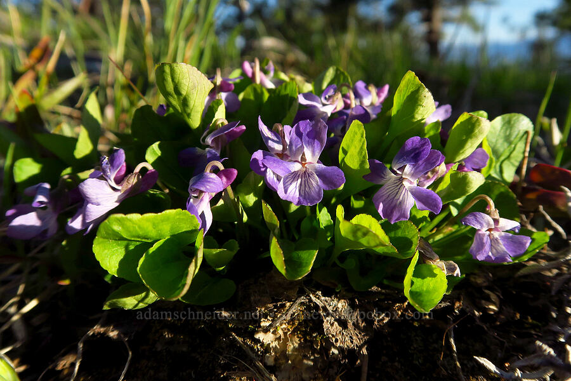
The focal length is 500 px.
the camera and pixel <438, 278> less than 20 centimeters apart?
yes
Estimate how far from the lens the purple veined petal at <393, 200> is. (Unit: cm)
About 10.5 centimeters from the camera.
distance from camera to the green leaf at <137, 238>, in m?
Close to 0.110 meters.
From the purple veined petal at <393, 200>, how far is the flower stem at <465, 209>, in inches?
Around 1.0 inches.
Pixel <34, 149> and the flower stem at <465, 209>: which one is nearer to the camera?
Should be the flower stem at <465, 209>.
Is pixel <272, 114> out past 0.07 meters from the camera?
yes
